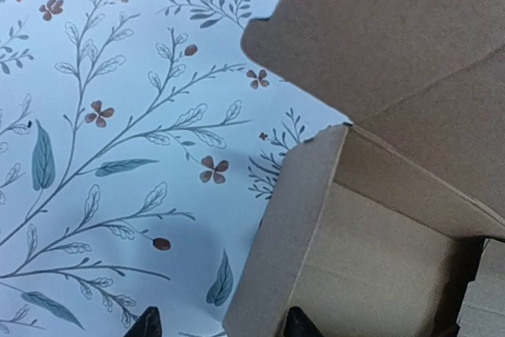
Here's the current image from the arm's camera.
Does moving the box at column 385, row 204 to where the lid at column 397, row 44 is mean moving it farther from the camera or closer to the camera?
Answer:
closer
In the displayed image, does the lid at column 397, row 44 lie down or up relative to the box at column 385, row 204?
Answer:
up
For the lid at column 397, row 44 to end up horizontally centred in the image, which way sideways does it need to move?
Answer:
left
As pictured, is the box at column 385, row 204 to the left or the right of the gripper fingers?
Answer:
right
